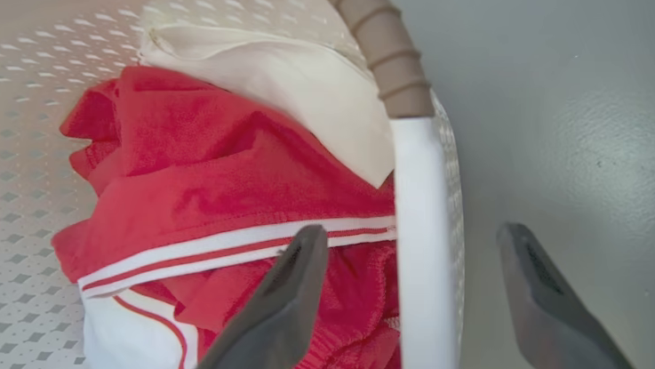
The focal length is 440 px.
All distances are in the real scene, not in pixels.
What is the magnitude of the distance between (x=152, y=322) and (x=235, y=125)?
10.7 cm

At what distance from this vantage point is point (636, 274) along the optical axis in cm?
18.8

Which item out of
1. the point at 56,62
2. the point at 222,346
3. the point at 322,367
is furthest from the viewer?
the point at 56,62

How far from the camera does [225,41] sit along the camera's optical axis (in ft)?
0.62

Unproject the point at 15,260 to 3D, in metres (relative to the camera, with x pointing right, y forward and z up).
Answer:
(-0.176, 0.271, -0.044)

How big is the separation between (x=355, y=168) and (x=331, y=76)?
1.54 inches

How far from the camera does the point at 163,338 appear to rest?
21.9 cm

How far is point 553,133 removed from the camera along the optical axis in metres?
0.20

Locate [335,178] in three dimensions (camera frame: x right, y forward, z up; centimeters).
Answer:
(0.4, 19.2, 0.3)

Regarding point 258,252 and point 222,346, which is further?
point 258,252

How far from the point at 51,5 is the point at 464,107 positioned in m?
0.20

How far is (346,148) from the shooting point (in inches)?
7.37

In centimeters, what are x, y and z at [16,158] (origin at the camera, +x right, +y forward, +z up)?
(-17.0, 26.4, 1.4)

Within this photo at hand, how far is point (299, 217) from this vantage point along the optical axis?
0.18 metres

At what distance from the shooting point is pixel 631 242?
0.19 m

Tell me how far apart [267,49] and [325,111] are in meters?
0.03

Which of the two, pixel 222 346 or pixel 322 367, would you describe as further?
pixel 322 367

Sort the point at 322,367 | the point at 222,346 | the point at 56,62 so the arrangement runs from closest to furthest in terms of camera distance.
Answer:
the point at 222,346 → the point at 322,367 → the point at 56,62

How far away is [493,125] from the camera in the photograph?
0.699 feet

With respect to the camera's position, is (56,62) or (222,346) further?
(56,62)

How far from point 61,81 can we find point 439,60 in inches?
7.93

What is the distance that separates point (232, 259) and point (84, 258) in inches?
2.87

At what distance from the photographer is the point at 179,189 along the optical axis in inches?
7.32
